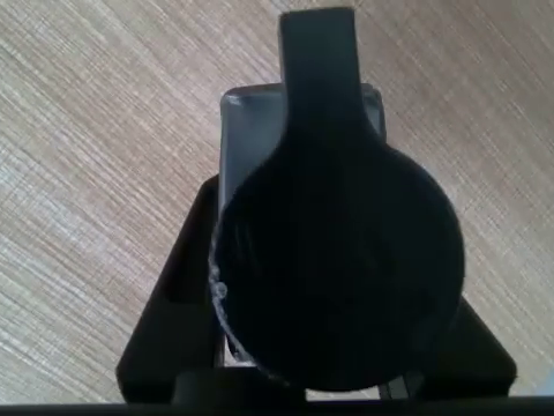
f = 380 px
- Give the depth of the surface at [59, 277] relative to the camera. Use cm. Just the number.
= 16.9
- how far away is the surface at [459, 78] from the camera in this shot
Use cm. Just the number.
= 20.6
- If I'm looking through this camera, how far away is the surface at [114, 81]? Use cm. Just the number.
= 16.1
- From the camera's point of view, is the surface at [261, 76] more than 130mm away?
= Yes.
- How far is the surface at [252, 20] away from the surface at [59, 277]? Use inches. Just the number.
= 5.9
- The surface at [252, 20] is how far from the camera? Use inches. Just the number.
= 6.8
